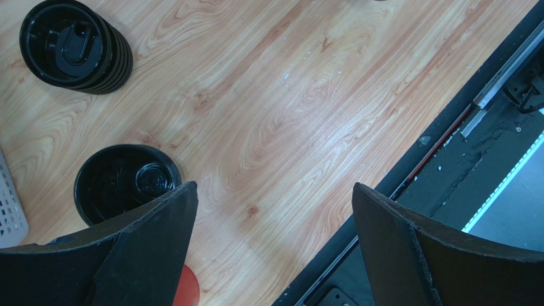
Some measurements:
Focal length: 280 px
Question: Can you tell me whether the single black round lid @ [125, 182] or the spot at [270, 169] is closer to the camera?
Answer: The single black round lid @ [125, 182]

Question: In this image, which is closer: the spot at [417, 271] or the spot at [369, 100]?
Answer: The spot at [417, 271]

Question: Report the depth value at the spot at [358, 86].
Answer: ~414 mm

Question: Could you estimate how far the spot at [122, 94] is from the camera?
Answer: ~367 mm

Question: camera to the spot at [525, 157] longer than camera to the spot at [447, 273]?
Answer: Yes

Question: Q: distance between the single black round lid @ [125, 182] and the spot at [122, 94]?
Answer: ~124 mm

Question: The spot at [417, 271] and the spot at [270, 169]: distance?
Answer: ~322 mm

